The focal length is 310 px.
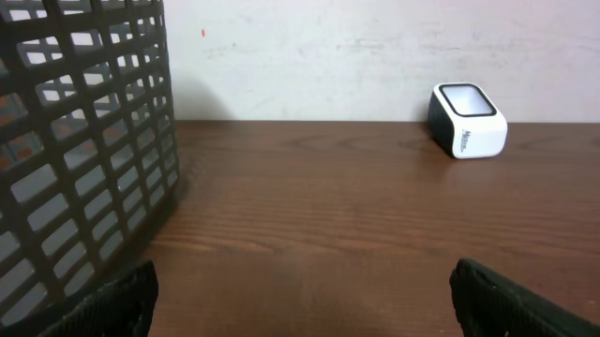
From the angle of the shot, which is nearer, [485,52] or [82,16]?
[82,16]

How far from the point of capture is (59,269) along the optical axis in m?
0.217

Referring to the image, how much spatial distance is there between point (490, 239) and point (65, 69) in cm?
41.5

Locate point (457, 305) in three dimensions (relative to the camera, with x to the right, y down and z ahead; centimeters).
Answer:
(4.7, 4.1, 9.1)

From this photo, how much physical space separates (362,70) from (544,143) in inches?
13.42

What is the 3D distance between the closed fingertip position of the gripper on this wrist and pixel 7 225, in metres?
0.184

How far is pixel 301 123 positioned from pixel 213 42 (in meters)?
0.217

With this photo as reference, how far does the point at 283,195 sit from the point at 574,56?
582mm

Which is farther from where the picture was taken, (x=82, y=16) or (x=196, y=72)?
(x=196, y=72)

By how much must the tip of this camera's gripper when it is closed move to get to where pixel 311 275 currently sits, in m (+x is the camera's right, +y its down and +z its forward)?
(0.011, 0.071, 0.204)

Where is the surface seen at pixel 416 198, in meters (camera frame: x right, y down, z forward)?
(0.150, 0.039, 0.398)

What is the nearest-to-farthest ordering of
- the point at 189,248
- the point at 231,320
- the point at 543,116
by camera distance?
the point at 231,320 < the point at 189,248 < the point at 543,116

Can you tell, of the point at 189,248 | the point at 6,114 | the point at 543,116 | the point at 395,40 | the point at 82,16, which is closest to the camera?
the point at 6,114

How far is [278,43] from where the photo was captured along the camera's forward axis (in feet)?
1.760

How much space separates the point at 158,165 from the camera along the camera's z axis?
320mm

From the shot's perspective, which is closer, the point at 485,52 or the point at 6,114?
the point at 6,114

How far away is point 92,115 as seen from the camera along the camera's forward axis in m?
0.223

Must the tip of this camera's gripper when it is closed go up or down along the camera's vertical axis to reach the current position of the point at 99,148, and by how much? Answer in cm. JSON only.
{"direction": "up", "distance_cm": 5.0}

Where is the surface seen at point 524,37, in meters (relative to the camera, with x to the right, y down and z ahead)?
(0.389, -0.230, 0.527)

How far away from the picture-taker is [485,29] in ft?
1.706

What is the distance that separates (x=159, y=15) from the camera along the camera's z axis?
28.4 cm

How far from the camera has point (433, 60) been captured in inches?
21.61

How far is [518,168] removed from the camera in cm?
45.7

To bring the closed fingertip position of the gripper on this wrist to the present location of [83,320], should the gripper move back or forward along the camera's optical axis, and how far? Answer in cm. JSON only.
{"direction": "back", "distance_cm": 2.7}

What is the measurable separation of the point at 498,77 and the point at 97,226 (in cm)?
65.9

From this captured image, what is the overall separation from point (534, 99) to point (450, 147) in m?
0.267

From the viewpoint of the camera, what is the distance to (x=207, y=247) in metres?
0.332
